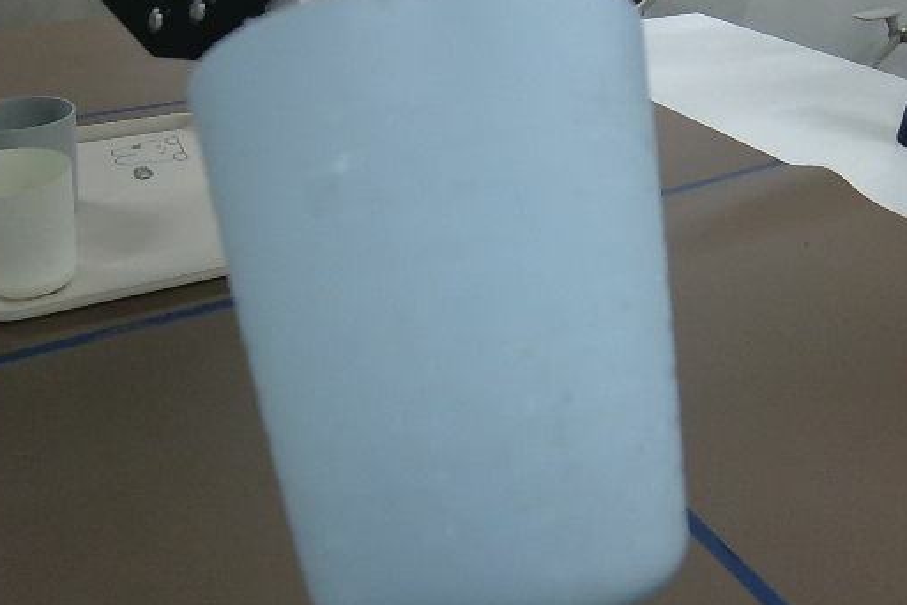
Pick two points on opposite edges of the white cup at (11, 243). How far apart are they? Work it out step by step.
Physical size ≈ 10.2 cm
Endpoints: (5, 148), (15, 298)
Size in the image = sqrt((15 - 5)^2 + (298 - 148)^2) = 150 px
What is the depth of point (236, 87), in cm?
12.1
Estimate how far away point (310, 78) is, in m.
0.115
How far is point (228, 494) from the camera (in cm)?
40.7
